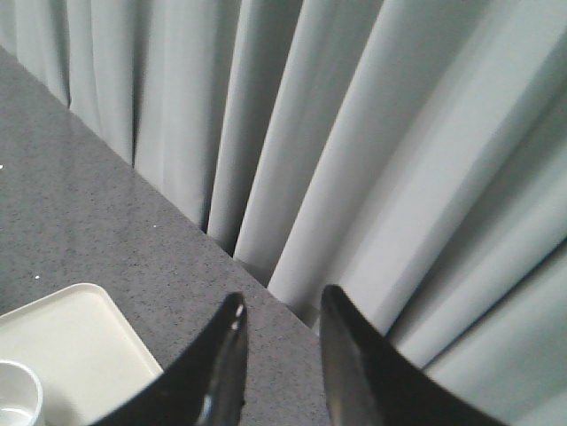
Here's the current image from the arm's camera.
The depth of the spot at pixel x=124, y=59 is 27.6 inches.
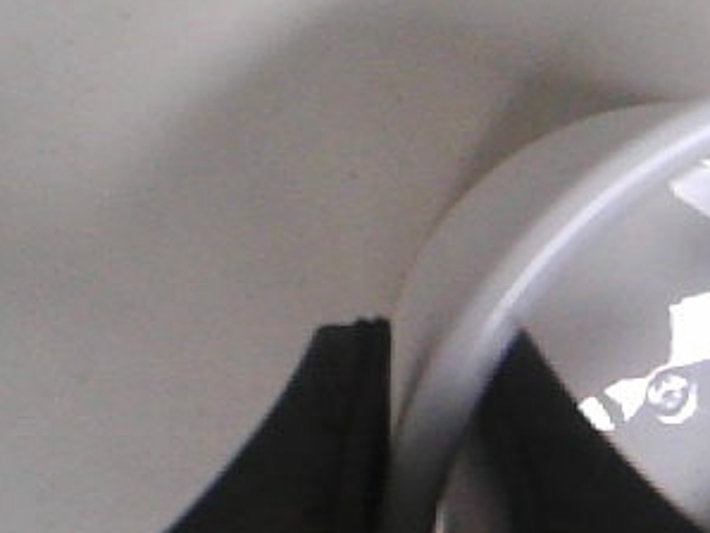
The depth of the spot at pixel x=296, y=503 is 3.4 inches.
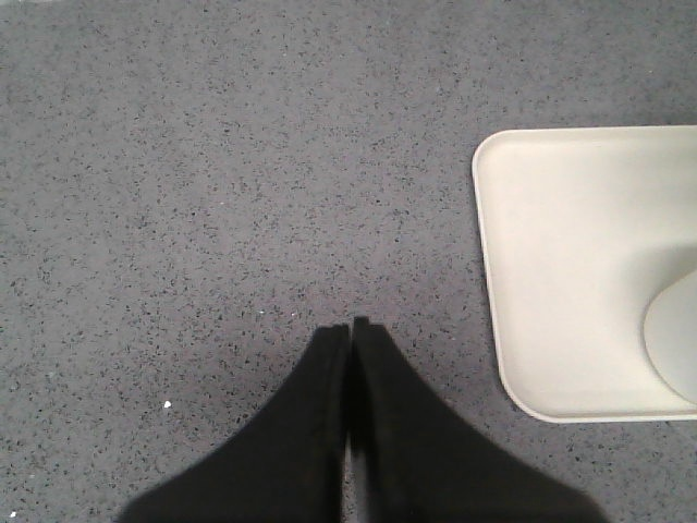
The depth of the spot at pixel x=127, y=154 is 17.2 inches.
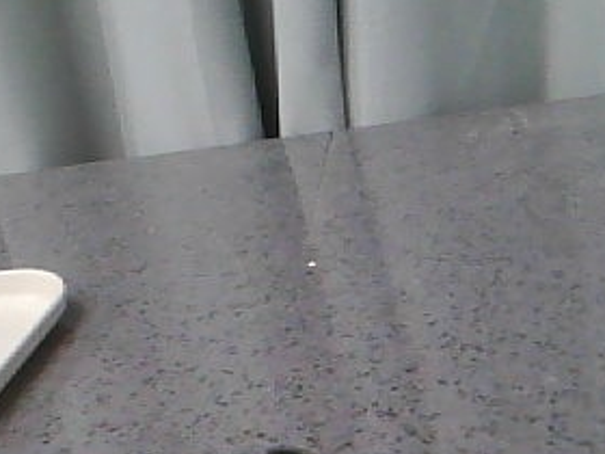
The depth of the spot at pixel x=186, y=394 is 14.4 inches.
